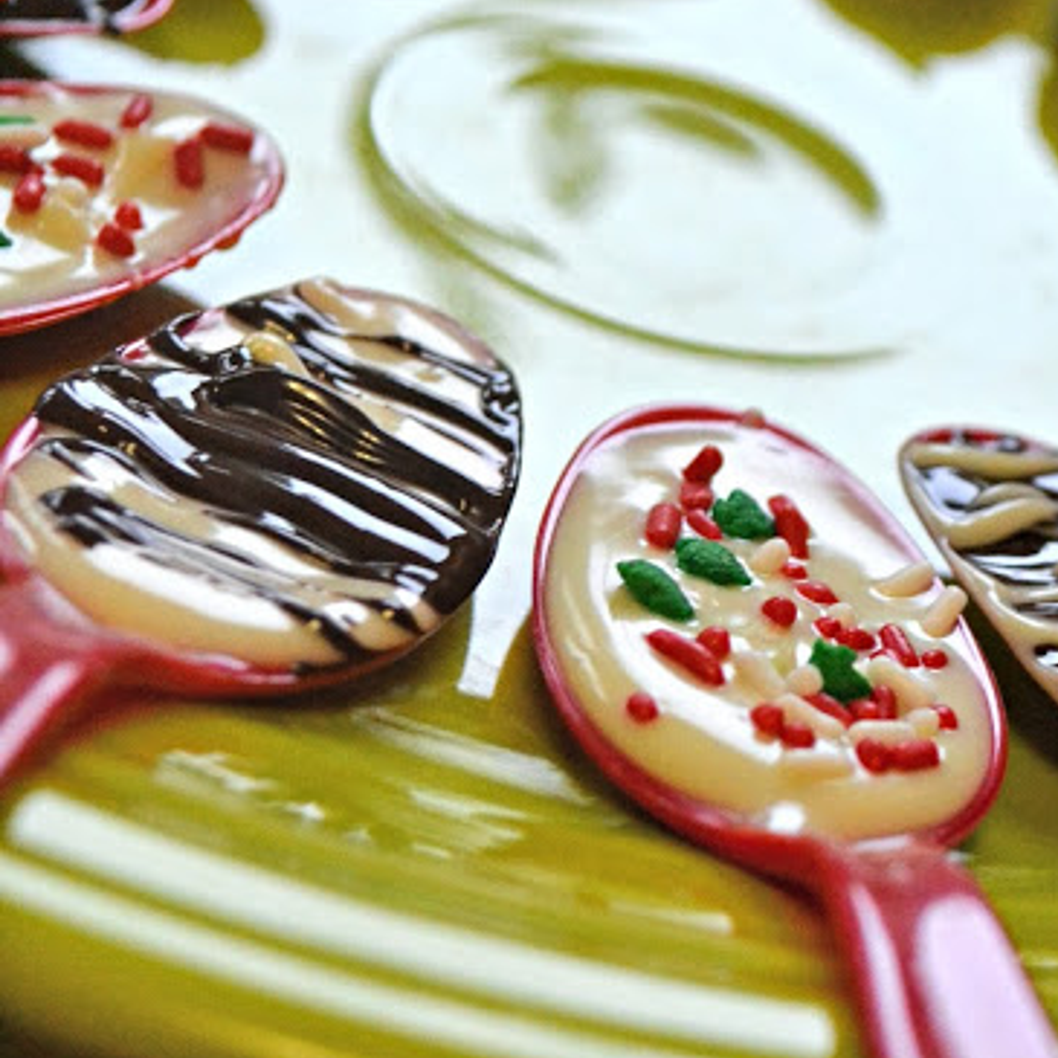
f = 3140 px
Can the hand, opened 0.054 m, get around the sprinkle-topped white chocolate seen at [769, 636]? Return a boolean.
true
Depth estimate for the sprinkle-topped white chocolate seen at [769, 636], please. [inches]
11.4 in
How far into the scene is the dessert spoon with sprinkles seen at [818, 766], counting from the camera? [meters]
0.277 m
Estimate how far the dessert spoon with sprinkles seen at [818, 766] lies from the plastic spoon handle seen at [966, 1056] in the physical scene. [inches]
1.3 in
